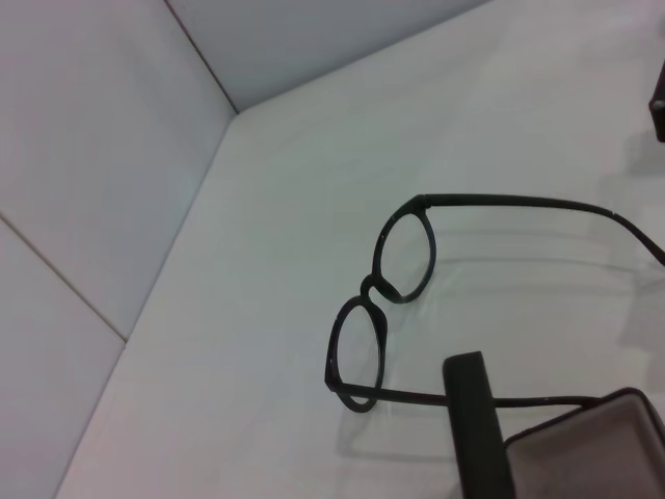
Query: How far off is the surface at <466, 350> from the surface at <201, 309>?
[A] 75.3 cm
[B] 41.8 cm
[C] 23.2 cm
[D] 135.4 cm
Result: [C] 23.2 cm
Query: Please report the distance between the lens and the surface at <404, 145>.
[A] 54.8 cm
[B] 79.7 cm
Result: [A] 54.8 cm
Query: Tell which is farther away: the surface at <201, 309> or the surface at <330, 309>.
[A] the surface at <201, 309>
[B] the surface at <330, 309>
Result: [A] the surface at <201, 309>
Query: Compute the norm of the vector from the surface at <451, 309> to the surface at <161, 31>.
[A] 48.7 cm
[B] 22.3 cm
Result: [A] 48.7 cm
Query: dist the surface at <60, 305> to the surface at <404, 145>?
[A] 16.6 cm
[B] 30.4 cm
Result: [B] 30.4 cm
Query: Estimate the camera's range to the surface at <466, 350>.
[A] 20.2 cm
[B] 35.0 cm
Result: [B] 35.0 cm
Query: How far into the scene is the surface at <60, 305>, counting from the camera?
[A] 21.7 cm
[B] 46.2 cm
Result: [B] 46.2 cm
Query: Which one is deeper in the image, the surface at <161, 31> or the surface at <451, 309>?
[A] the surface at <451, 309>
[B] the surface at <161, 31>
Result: [B] the surface at <161, 31>
